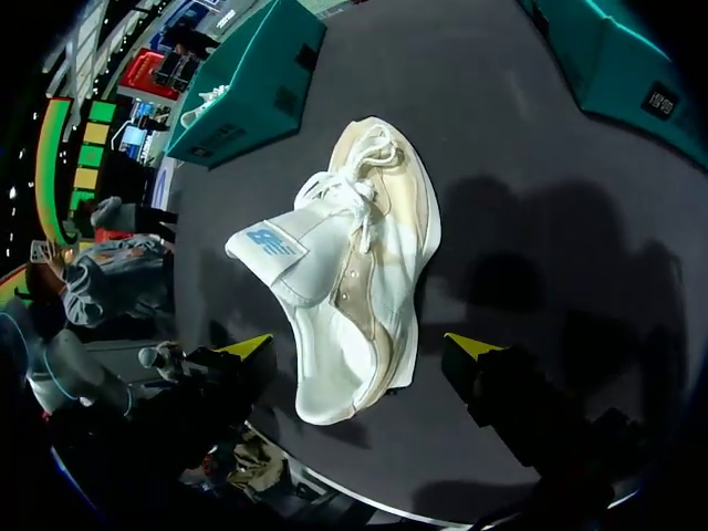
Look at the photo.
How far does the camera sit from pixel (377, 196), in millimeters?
about 181 millimeters
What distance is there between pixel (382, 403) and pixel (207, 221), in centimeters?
about 54.0 centimeters
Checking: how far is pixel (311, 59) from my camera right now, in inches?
about 12.3 inches
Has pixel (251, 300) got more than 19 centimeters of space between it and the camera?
yep
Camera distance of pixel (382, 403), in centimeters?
about 24.4 centimeters
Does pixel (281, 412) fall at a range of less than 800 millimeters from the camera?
yep
